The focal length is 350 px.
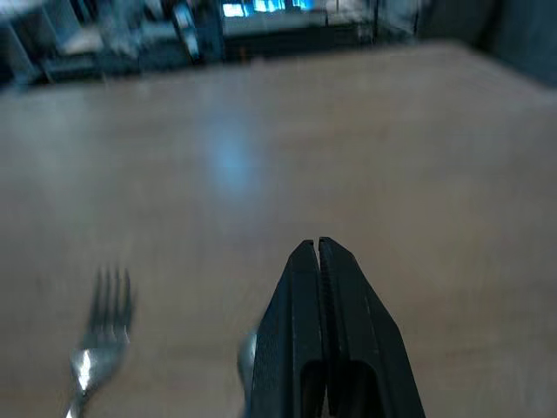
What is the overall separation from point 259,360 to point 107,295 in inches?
7.06

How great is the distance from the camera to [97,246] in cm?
24.8

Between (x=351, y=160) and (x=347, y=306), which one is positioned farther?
(x=351, y=160)

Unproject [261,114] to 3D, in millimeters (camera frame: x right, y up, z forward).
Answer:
(-20, 98, 387)

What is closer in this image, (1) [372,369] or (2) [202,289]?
(1) [372,369]

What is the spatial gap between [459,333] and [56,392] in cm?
19.8

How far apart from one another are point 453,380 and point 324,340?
122mm

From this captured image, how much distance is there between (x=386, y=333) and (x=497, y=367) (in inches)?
4.98

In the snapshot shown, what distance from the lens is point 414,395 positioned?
0.07m

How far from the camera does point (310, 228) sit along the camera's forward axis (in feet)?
0.79

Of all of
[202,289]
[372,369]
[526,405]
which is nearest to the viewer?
[372,369]

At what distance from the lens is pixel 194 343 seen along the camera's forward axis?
18.3 cm

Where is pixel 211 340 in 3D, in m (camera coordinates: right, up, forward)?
(-0.035, -0.071, 0.184)

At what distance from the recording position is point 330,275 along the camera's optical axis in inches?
3.14

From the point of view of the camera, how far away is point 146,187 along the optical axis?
0.982 ft

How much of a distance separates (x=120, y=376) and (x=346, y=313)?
0.15 metres

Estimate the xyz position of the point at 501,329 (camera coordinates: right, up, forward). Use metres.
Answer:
(0.109, -0.061, 0.173)

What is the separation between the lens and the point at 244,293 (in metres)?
0.20

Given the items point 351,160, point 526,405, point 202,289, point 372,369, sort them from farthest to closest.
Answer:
point 351,160 > point 202,289 > point 526,405 > point 372,369

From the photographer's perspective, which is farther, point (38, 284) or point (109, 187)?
point (109, 187)

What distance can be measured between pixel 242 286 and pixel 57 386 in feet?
0.33

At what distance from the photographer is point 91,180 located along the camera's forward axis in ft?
1.04

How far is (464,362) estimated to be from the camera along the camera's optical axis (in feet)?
0.53
